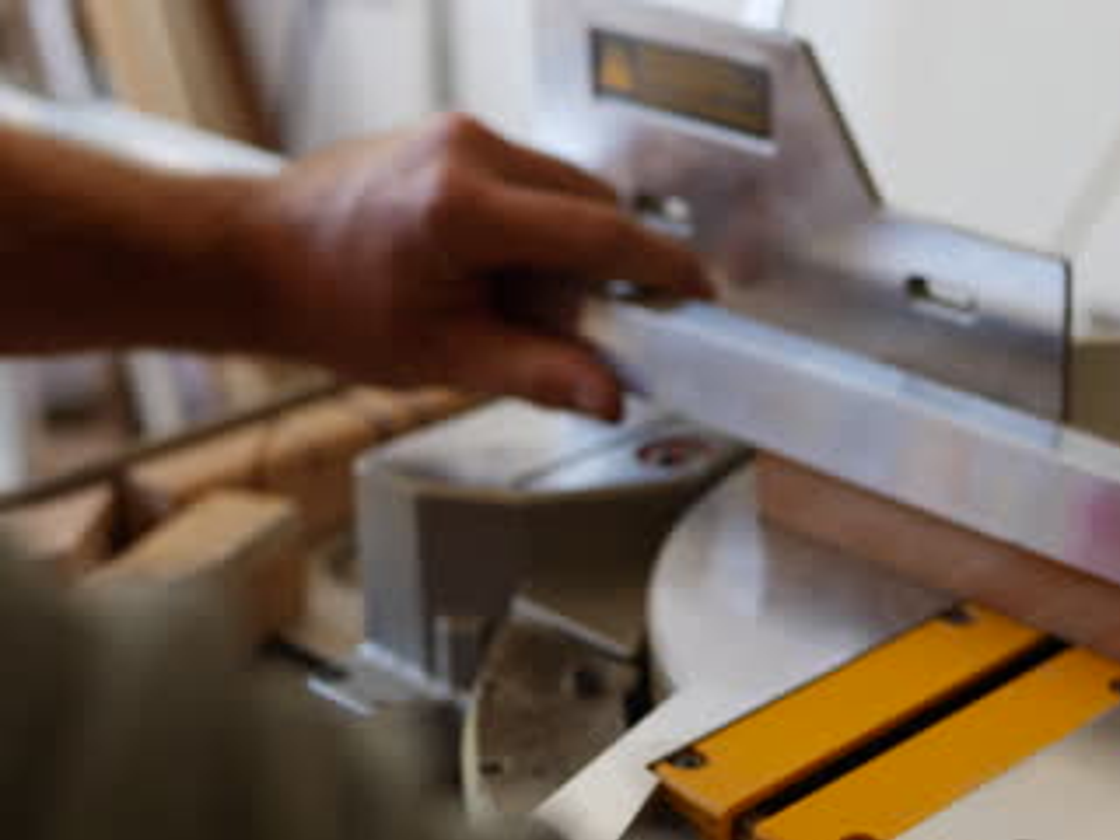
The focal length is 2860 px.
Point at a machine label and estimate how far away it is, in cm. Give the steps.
Pixel: (684, 82)
Opposite edges: (593, 54), (771, 110)
Span in pixels = √((771 - 593)² + (110 - 54)²) = 187 px
Physical span ≈ 7.4 cm
Depth = focal length × physical span / span in pixels = 2860 × 7.4 / 187 = 113.2 cm
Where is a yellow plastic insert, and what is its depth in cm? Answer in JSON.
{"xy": [887, 740], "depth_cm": 101.9}
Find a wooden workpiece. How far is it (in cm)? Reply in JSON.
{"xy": [1065, 603], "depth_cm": 104.7}
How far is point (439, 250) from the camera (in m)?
1.18
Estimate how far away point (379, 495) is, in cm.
119.2
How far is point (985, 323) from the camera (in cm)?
105.8
